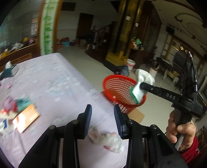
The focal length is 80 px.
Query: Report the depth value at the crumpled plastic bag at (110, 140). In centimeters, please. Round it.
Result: 18 centimeters
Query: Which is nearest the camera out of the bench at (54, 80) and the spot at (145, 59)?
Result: the bench at (54, 80)
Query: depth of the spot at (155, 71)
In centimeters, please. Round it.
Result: 210 centimeters
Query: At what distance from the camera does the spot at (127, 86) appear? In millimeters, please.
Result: 428 millimeters
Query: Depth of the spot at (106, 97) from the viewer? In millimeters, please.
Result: 299 millimeters
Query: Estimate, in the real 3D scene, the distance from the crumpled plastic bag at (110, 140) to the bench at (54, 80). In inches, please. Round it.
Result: 13 inches
